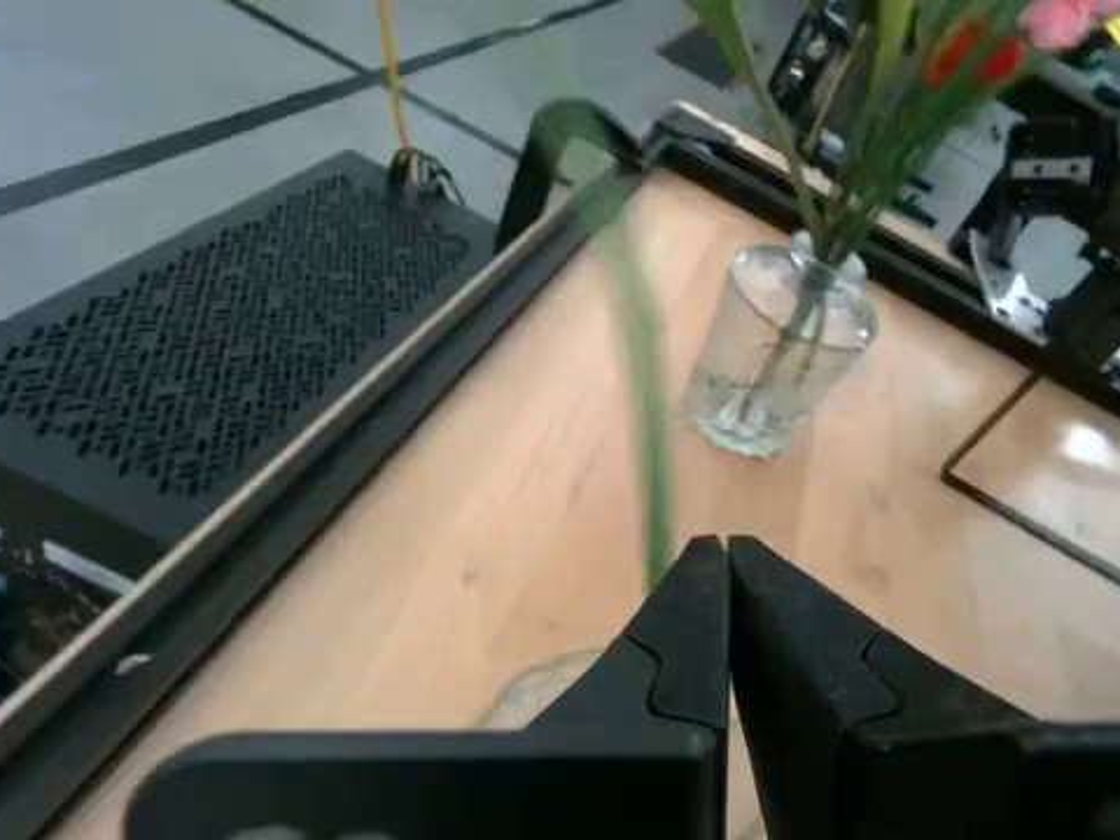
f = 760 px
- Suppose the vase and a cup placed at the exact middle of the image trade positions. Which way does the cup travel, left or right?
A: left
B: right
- B
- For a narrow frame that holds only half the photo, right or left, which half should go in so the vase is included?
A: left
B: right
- B
